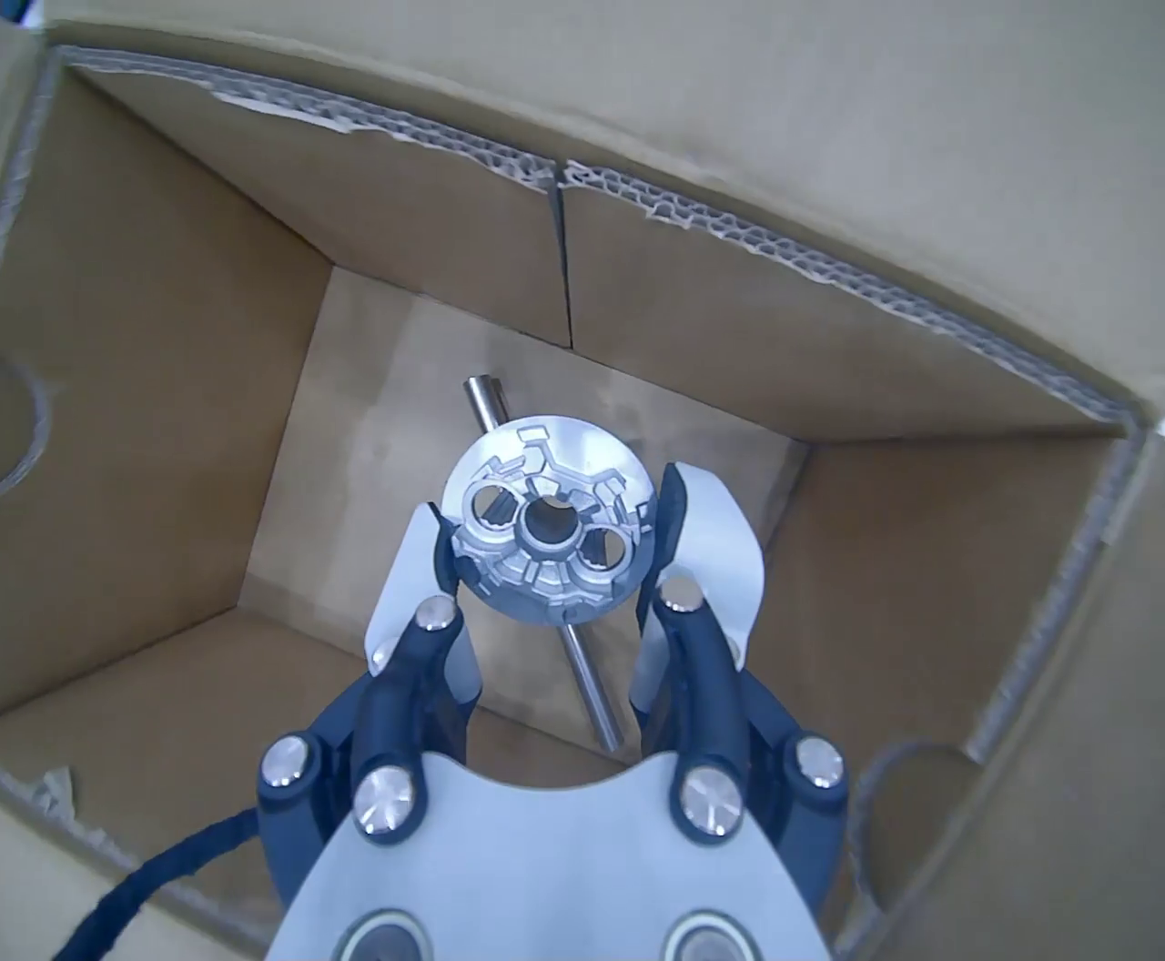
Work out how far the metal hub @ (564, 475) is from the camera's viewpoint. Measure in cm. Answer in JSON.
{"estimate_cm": 11.0}
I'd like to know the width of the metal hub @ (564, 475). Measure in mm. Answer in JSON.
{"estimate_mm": 53}
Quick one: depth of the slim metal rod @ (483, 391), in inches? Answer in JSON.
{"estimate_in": 9.4}
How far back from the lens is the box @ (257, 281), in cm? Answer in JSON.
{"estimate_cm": 20.3}
